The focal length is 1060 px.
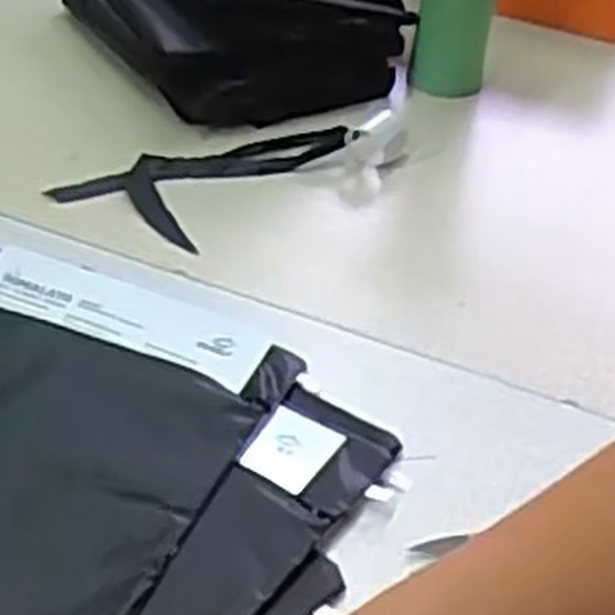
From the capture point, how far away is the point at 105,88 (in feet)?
3.205

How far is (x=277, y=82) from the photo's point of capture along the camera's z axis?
95.2 cm

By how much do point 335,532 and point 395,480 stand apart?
5.4cm

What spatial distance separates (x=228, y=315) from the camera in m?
0.725

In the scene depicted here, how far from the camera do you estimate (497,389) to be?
0.704 m

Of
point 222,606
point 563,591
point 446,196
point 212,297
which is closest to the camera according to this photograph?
point 563,591

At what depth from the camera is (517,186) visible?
1018 millimetres

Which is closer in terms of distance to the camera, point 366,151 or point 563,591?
point 563,591

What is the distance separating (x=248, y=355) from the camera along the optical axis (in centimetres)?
69.0

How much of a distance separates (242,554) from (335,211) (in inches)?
15.00

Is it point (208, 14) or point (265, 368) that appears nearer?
point (265, 368)

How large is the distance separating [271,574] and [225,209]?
0.365m

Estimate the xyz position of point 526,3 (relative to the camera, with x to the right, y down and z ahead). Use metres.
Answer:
(0.275, -0.382, 1.352)

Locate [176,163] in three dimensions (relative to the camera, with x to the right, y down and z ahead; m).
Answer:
(-0.110, -0.119, 0.883)

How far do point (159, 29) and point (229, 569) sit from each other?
1.776 ft

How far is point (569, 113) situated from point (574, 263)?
0.651 ft

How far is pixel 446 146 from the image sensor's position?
0.982 meters

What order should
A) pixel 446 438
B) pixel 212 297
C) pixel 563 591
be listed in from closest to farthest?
pixel 563 591 → pixel 446 438 → pixel 212 297

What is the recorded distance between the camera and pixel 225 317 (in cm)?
72.1

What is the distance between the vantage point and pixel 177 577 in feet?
1.802

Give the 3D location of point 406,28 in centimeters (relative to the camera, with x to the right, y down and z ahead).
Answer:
(9.6, -27.1, 104.0)

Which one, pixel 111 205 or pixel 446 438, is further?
pixel 111 205

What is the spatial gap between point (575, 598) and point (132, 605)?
9.60 inches
